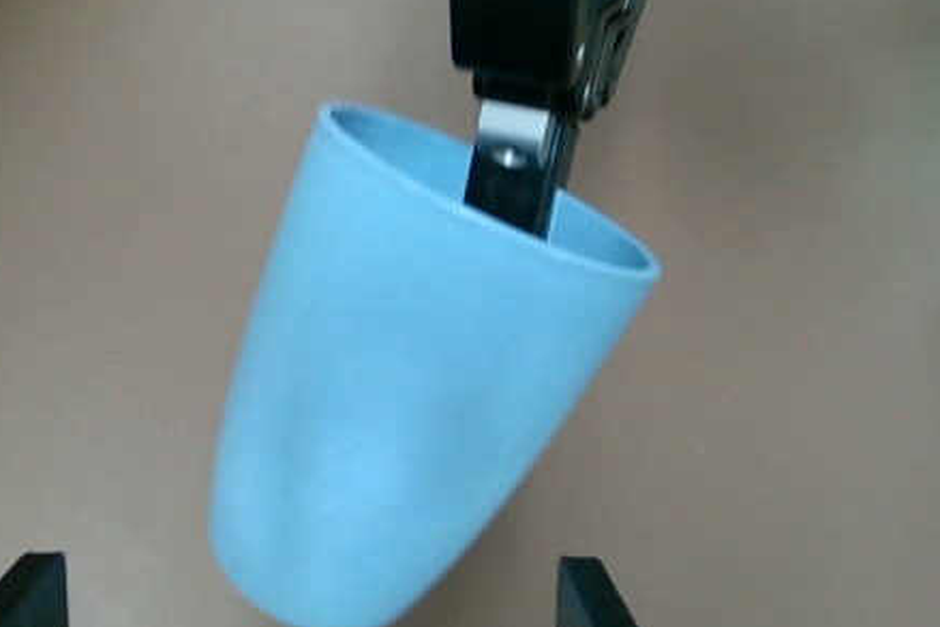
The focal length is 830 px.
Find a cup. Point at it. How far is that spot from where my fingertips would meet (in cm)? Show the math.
Where the fingertips would meet: at (316, 571), depth ≈ 16.4 cm
Cup: at (427, 339), depth ≈ 21.5 cm
Forward = object depth - fingertip depth = 21.5 - 16.4 = 5.1 cm
Right of the fingertips ≈ 2.5 cm
Down from the fingertips ≈ -4.1 cm
Total distance = √(forward² + right² + down²) = √(5.1² + 2.5² + (-4.1)²) = 7.0 cm
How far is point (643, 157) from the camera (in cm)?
59.7
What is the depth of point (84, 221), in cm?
50.7
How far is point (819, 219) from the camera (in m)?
0.599
